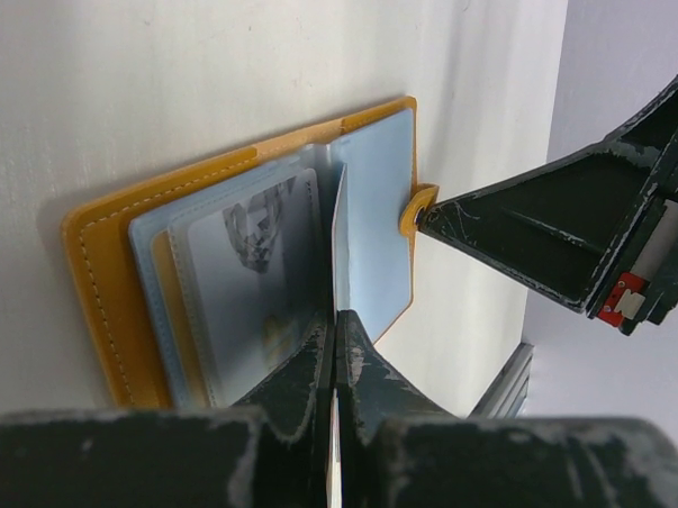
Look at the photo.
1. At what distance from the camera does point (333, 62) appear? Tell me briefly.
Depth: 164 millimetres.
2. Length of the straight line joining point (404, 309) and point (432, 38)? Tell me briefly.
Straight line: 129 millimetres.
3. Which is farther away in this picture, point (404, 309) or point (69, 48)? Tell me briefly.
Point (404, 309).
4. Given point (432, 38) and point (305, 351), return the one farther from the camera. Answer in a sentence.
Point (432, 38) is the farther one.
